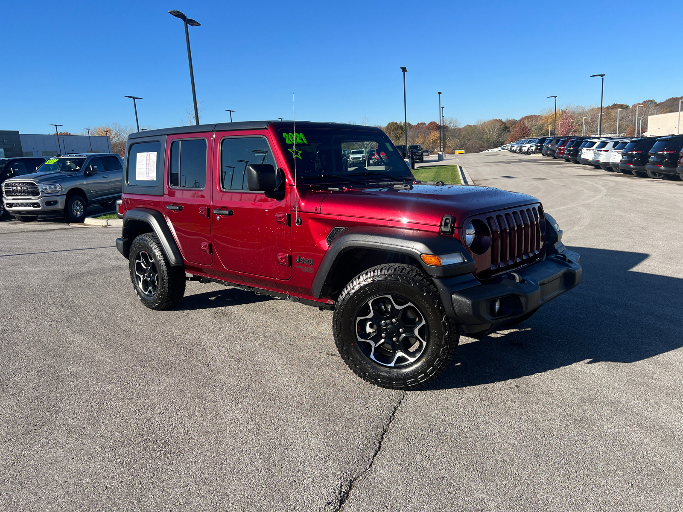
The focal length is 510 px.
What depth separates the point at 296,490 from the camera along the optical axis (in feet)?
8.58

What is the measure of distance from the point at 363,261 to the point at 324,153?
1.11 m

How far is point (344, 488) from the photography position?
263 cm

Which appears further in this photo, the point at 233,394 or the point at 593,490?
the point at 233,394

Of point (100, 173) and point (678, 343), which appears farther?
point (100, 173)

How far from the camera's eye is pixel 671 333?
454cm

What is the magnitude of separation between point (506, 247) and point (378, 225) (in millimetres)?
1002

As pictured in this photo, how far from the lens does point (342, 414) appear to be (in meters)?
3.38

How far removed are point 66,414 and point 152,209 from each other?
2700 millimetres

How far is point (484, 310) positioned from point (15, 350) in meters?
4.23

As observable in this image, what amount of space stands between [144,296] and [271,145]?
262 cm

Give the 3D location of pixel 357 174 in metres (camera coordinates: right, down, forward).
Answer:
(0.14, -0.75, 4.70)

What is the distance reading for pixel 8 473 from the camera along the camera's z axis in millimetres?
2811

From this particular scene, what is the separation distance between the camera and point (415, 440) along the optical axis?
10.1ft

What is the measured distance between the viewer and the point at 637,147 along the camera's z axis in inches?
838

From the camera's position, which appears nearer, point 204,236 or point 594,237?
point 204,236

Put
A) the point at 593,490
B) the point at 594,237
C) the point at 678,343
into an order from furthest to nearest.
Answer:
the point at 594,237
the point at 678,343
the point at 593,490

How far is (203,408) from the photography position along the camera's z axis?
3.52 m

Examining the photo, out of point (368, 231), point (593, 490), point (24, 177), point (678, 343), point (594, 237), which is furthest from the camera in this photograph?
point (24, 177)

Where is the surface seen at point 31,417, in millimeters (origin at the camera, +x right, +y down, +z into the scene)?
(-2106, 1100, 3445)

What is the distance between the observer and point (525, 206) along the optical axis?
13.6ft

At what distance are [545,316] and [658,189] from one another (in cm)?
1400

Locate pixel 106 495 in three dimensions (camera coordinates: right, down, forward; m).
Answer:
(-1.21, 1.23, 2.60)
